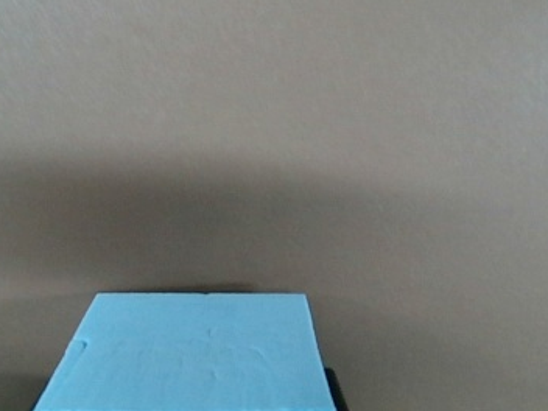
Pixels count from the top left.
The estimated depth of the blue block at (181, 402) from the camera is 0.118m.
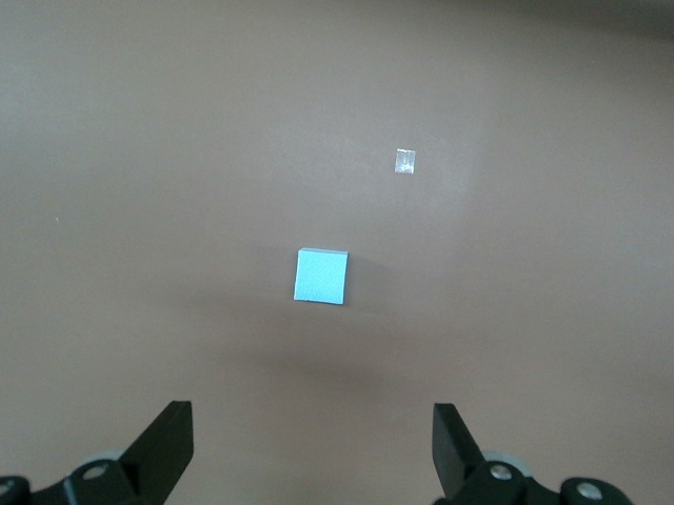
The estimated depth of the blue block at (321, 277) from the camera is 0.495m.
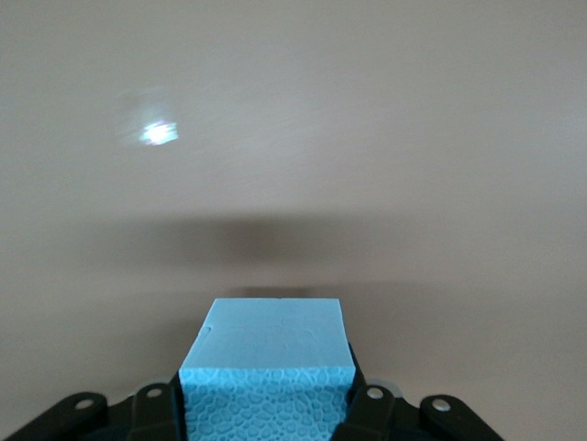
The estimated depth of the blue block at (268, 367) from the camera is 0.117m.
